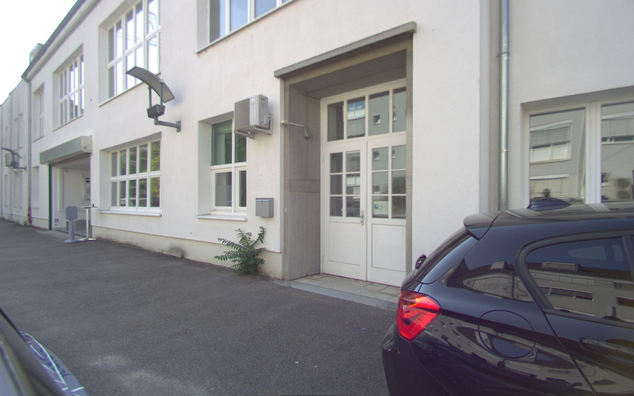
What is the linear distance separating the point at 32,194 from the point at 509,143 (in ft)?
78.4

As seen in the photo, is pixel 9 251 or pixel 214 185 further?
pixel 9 251

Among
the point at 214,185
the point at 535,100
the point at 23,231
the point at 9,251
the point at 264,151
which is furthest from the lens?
the point at 23,231

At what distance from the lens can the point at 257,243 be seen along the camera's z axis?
6061 millimetres

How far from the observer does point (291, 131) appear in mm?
5690

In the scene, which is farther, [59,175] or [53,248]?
[59,175]

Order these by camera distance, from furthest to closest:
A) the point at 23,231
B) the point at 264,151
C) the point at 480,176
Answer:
the point at 23,231 → the point at 264,151 → the point at 480,176

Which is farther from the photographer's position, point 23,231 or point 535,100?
point 23,231

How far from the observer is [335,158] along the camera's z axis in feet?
20.8

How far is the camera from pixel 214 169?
761cm

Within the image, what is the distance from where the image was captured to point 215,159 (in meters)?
7.91

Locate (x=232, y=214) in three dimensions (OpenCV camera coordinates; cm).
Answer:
(-171, 36, 709)

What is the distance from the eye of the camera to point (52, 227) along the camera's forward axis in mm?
16464

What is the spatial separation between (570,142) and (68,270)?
422 inches

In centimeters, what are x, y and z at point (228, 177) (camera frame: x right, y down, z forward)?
(-205, -48, 805)

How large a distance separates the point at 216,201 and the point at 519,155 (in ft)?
19.7

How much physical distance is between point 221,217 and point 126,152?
20.2 feet

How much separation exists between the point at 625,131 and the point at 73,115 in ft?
61.0

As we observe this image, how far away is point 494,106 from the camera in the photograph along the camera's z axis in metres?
4.02

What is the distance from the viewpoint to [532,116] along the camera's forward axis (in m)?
4.17

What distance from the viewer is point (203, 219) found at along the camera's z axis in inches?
287

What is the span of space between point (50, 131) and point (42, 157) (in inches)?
53.8

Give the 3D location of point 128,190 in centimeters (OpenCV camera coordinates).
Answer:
(-602, -21, 1082)
